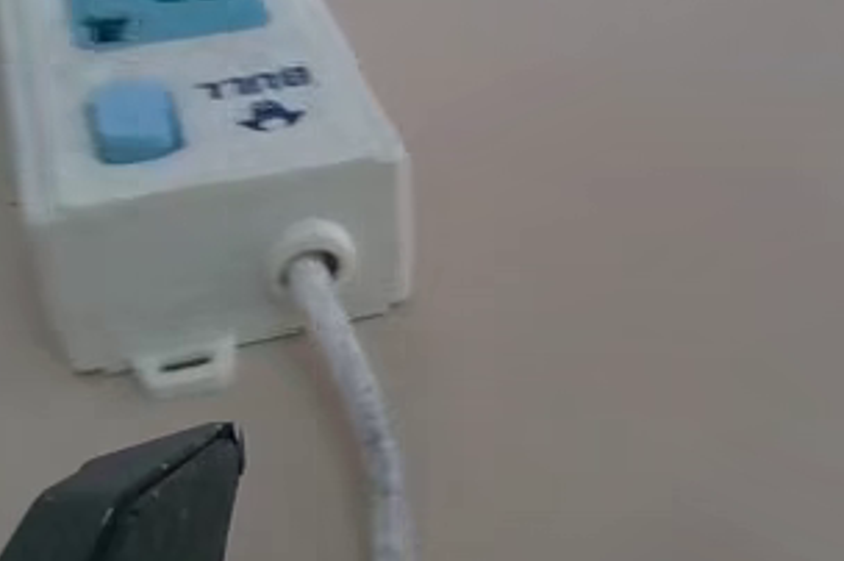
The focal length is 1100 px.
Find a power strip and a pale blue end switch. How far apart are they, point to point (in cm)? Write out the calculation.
Power strip: at (206, 140), depth ≈ 16.4 cm
Pale blue end switch: at (134, 112), depth ≈ 16.4 cm
Gap across the image ≈ 1.2 cm
Depth gap = 16.4 − 16.4 = 0.0 cm
Total distance = √(gap across the image² + depth gap²) = √(1.2² + 0.0²) = 1.2 cm
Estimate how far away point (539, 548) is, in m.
0.157
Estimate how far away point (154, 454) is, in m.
0.091
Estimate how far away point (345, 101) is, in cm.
17.3
